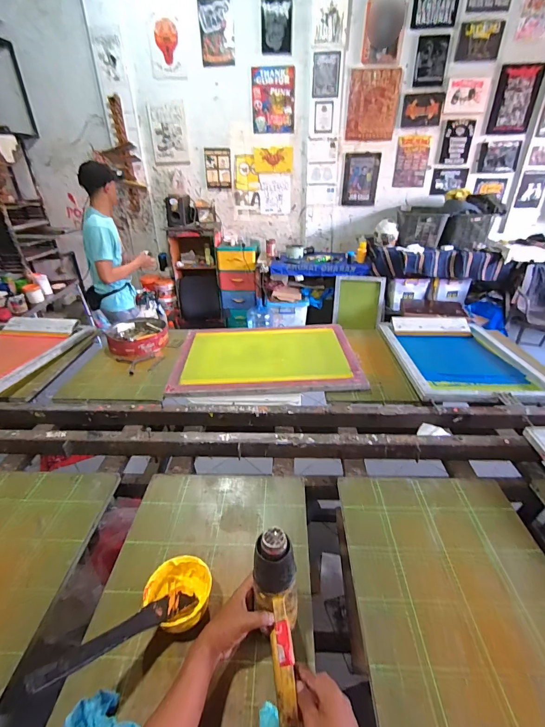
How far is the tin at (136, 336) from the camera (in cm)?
160.0
